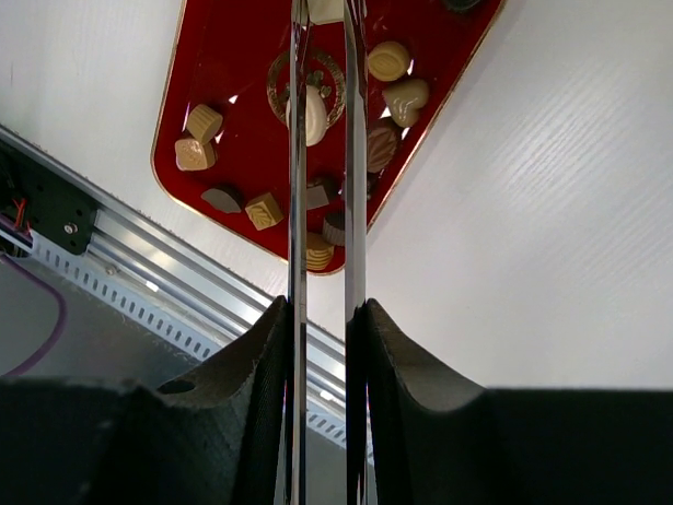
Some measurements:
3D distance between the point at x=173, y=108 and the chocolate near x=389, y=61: 0.15 m
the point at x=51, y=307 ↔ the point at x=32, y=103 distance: 0.23 m
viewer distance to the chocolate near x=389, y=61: 0.24 m
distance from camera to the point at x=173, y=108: 0.30 m
